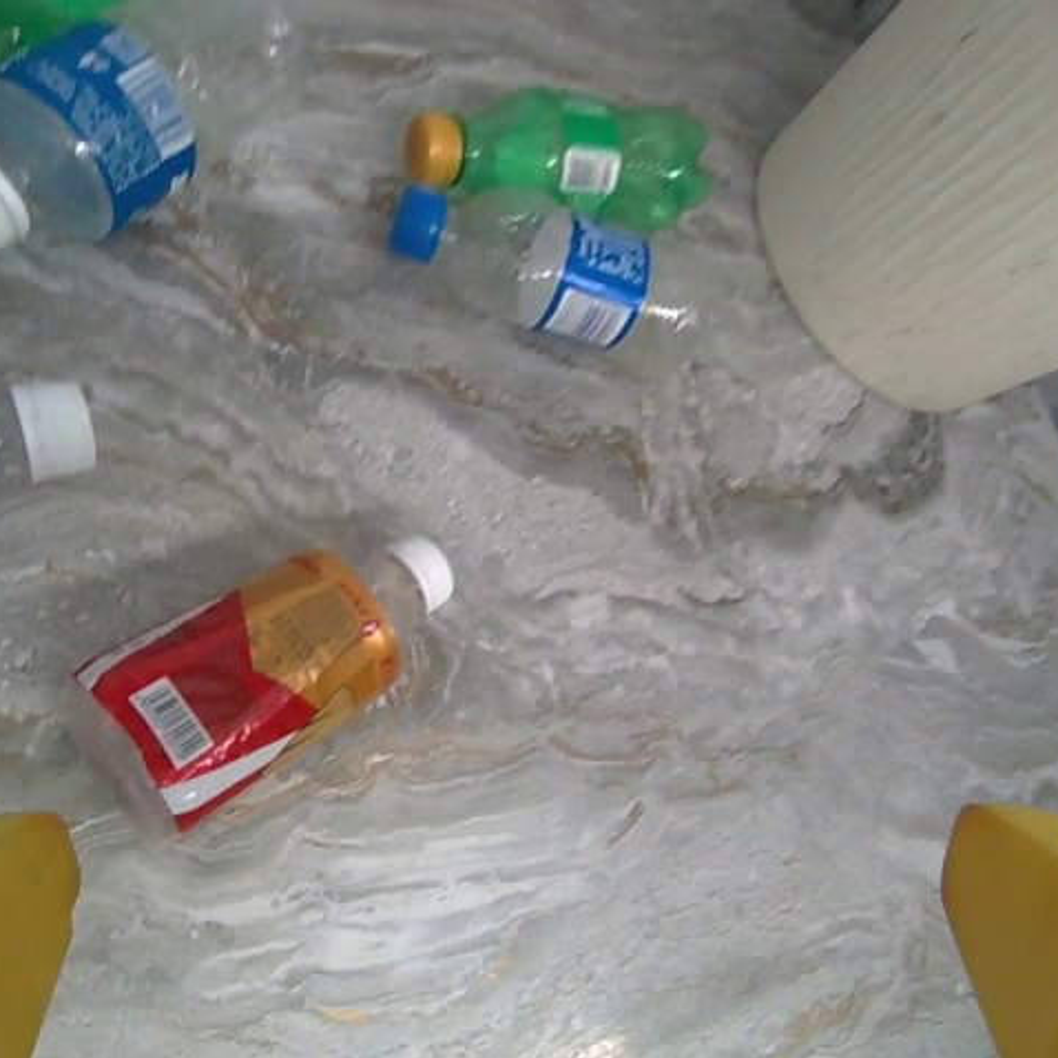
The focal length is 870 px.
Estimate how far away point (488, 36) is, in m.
0.48
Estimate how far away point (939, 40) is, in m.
0.42
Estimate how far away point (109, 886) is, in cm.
27.7
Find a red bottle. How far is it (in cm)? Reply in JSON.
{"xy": [251, 676], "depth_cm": 25.9}
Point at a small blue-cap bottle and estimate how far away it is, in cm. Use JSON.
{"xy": [583, 286], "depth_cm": 38.4}
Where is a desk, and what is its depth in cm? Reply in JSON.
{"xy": [727, 733], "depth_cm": 40.8}
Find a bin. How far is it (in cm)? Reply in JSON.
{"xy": [970, 200], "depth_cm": 42.0}
